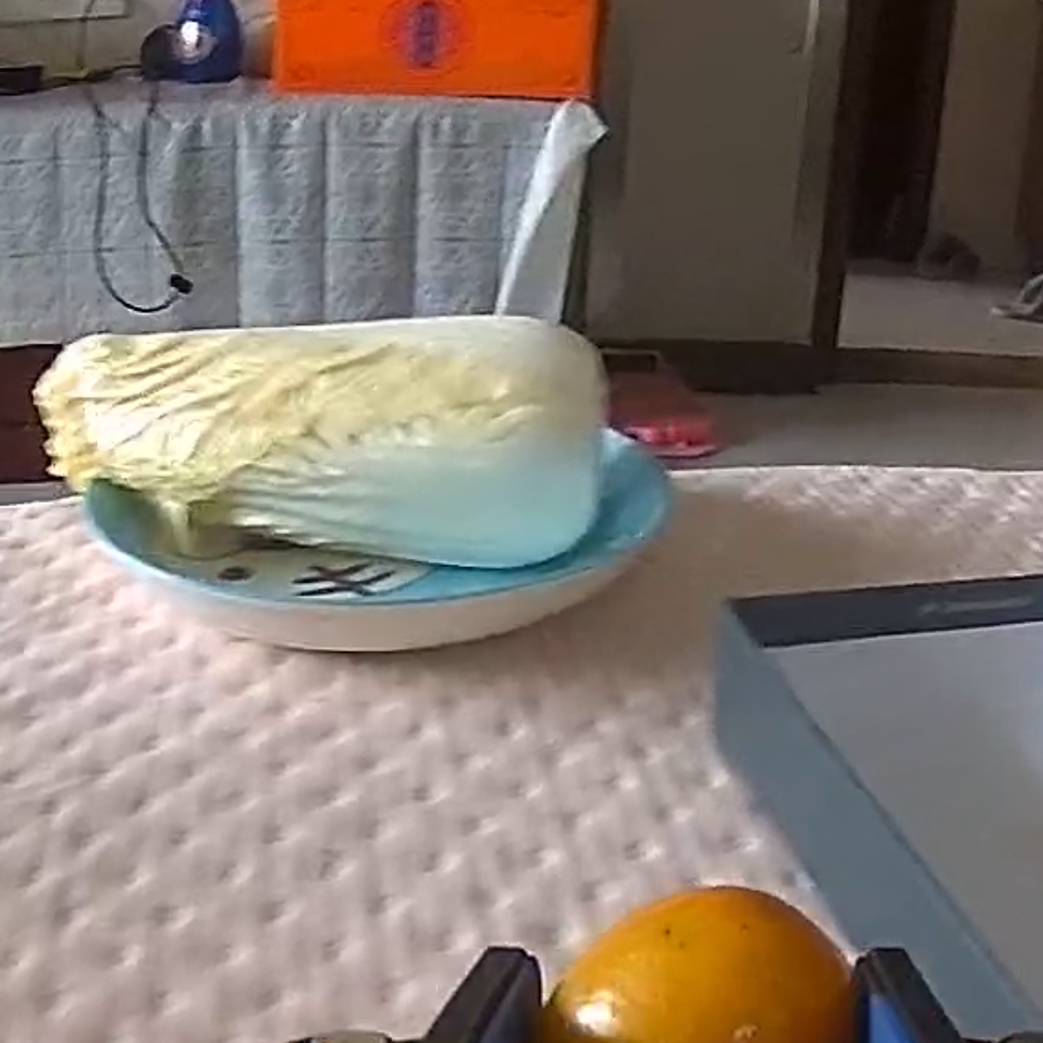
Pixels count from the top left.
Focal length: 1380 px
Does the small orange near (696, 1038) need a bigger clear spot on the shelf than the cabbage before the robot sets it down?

No.

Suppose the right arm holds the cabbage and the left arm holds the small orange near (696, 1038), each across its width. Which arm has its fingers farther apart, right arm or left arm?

Right arm.

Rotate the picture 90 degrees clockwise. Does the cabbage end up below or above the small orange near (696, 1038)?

Above.

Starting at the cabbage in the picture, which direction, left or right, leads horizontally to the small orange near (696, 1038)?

Right.

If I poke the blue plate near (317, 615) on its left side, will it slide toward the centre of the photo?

Yes.

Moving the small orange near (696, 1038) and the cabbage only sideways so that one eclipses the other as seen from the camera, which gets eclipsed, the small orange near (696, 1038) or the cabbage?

The cabbage.

